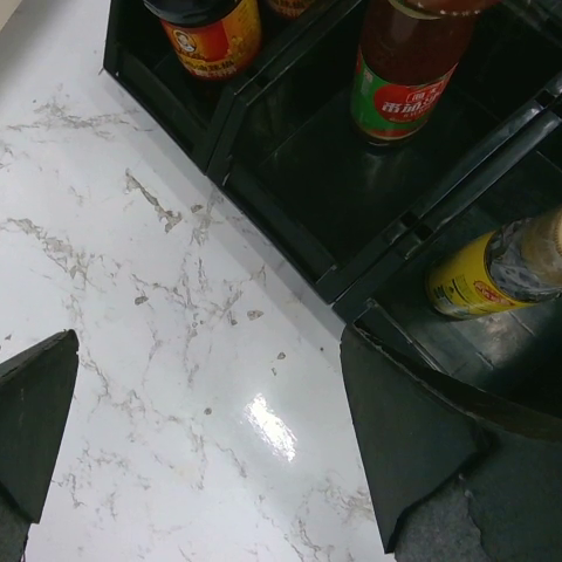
**Can you confirm the jaws are lined up with the red sauce bottle at (410,52) to within 50mm? Answer yes or no.**
No.

**Estimate how much forward motion is left before the fingertips come level with the red sauce bottle at (410,52). I need it in mm.**
146mm.

